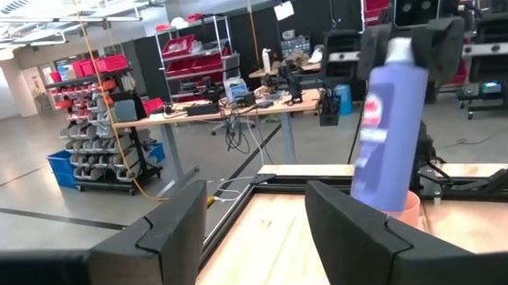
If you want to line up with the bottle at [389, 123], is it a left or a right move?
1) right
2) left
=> 1
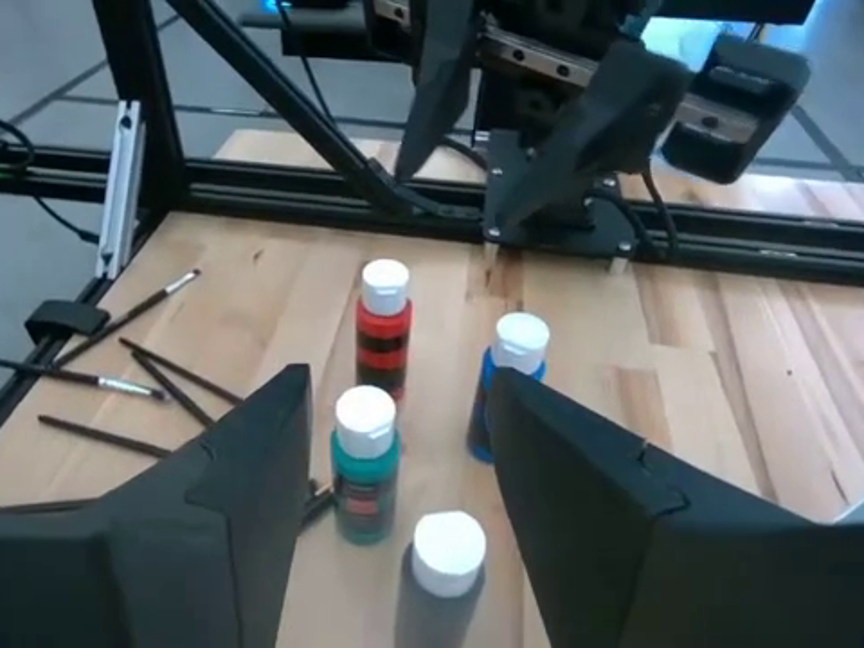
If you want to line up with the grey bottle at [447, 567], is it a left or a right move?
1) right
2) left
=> 1
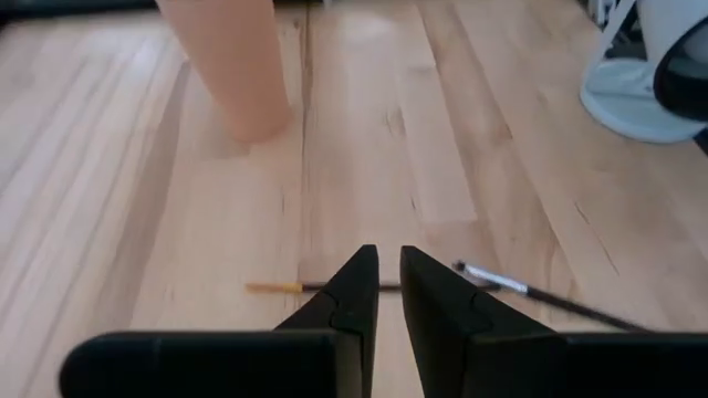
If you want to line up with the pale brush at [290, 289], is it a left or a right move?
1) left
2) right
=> 1
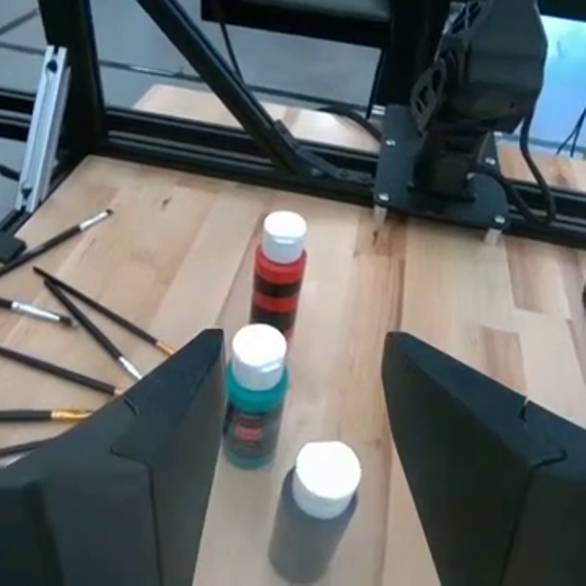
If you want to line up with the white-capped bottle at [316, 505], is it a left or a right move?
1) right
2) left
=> 1
